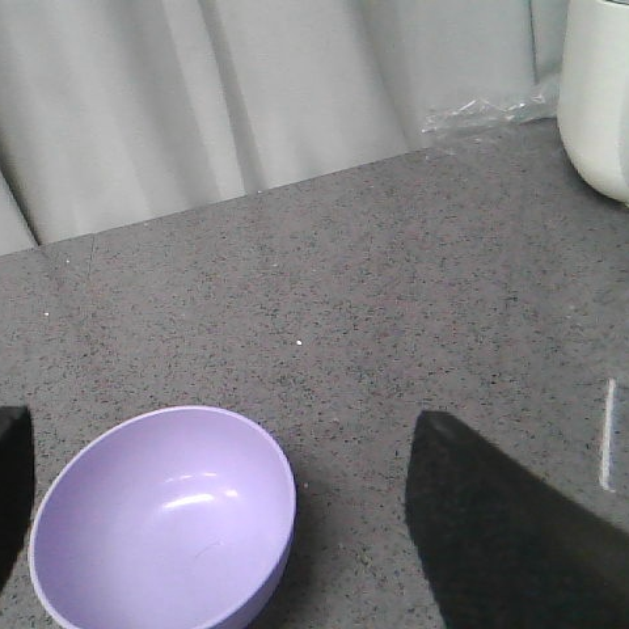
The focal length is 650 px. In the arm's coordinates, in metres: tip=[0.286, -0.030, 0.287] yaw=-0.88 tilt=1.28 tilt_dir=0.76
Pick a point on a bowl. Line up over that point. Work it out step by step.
Bowl: pixel (164, 527)
Where the gripper would land: below the image
Gap right in the image ≈ -0.076 m
Gap up in the image ≈ 0.129 m
Image right, in the arm's axes = (cos(yaw), sin(yaw)) = (cos(-0.88), sin(-0.88)) = (0.637, -0.771)
Image up, in the arm's axes = (-sin(yaw), cos(yaw)) = (0.771, 0.637)
Move = gap right × image right + gap up × image up = -0.076 × (0.637, -0.771) + 0.129 × (0.771, 0.637) = (0.051, 0.141) m
Target = tip + move = (0.286, -0.030) + (0.051, 0.141) = (0.337, 0.111) m
Length of the move = √(0.051² + 0.141²) = 0.150 m
Lined up already (within 0.02 m)? 0.150 ≥ 0.02, so no
